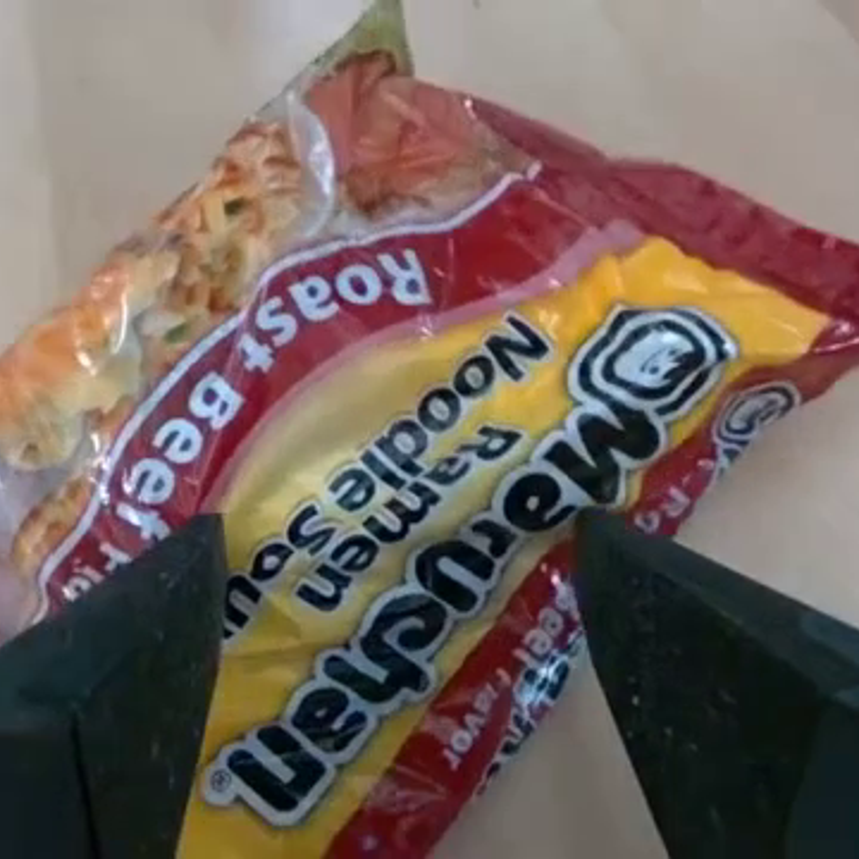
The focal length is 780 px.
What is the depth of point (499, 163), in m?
0.120
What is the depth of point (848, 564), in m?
0.116
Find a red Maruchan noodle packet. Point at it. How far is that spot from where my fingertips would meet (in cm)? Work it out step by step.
Where the fingertips would meet: pixel (393, 561), depth ≈ 10.9 cm
Red Maruchan noodle packet: pixel (454, 330), depth ≈ 10.8 cm
Forward = object depth − fingertip depth = 10.8 − 10.9 = -0.1 cm
Right of the fingertips ≈ 0.8 cm
Down from the fingertips ≈ -3.2 cm
Straight-line distance = √(forward² + right² + down²) = √((-0.1)² + 0.8² + (-3.2)²) = 3.3 cm
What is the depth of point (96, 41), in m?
0.197
